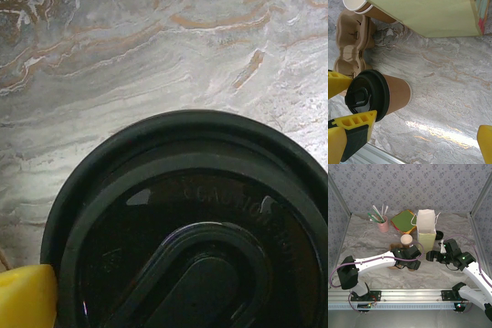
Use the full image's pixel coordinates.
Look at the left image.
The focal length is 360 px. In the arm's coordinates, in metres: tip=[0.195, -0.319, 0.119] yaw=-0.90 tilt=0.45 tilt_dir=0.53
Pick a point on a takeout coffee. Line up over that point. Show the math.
Takeout coffee: pixel (199, 248)
Where the gripper would land: (199, 283)
Error right in the image ≈ -0.001 m
Error up in the image ≈ 0.011 m
Image right, in the arm's axes = (cos(yaw), sin(yaw)) = (cos(-0.90), sin(-0.90)) = (0.622, -0.783)
Image up, in the arm's axes = (-sin(yaw), cos(yaw)) = (0.783, 0.622)
Move = error right * image right + error up * image up = -0.001 * (0.622, -0.783) + 0.011 * (0.783, 0.622) = (0.008, 0.008) m
Target = tip + move = (0.195, -0.319) + (0.008, 0.008) = (0.203, -0.311) m
Length of the move = sqrt(0.008^2 + 0.008^2) = 0.011 m
Already lined up (within 0.02 m)? 0.011 < 0.02, so yes
